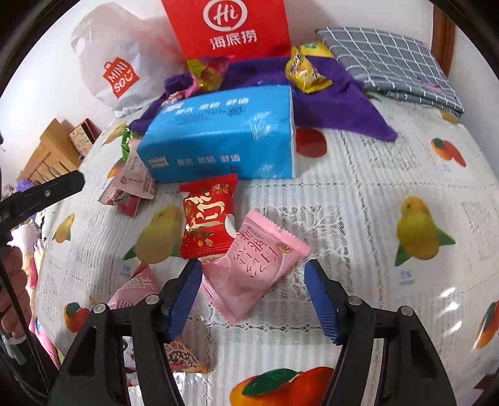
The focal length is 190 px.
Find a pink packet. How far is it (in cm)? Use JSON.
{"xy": [258, 265], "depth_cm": 12.0}
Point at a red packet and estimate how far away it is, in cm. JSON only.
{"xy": [209, 219], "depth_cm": 14.6}
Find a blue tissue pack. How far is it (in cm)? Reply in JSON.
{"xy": [224, 133], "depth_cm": 14.2}
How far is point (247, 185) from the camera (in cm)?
18.0
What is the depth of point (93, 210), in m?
0.215
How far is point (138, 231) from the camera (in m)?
0.177
